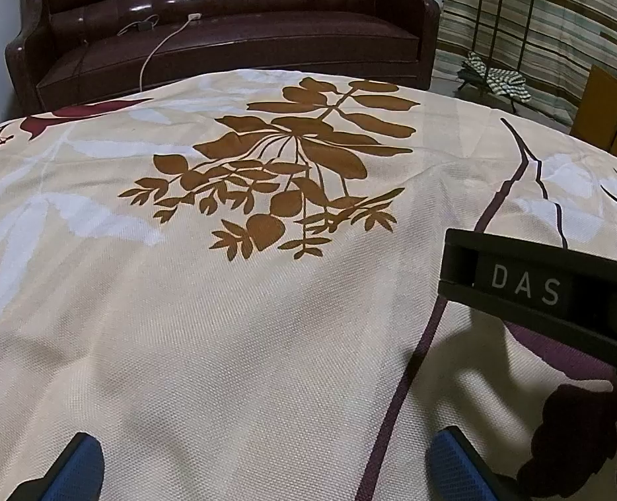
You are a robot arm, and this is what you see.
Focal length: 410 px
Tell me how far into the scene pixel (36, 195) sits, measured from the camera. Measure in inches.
Close to 7.5 inches.
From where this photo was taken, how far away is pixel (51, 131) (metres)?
About 0.249 metres.
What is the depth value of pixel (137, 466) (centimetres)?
9.4 centimetres, roughly.
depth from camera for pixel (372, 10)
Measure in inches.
I'd estimate 76.3 inches.
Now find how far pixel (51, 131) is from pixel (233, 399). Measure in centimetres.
Around 25.5 centimetres.
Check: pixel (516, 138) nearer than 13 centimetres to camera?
no
